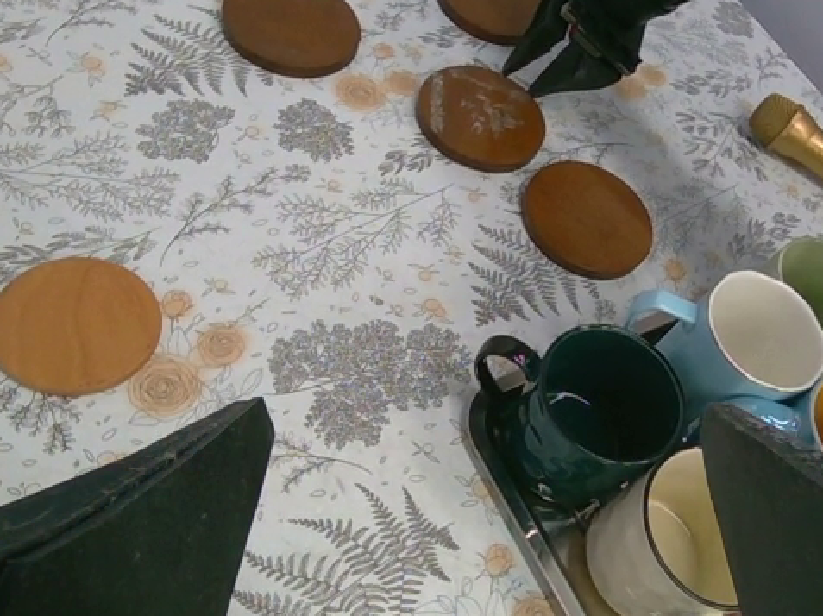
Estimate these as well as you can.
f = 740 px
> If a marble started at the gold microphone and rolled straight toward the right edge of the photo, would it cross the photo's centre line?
no
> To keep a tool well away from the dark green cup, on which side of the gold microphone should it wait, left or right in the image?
right
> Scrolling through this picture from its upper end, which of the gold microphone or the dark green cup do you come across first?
the gold microphone
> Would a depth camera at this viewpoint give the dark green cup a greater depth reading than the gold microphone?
no
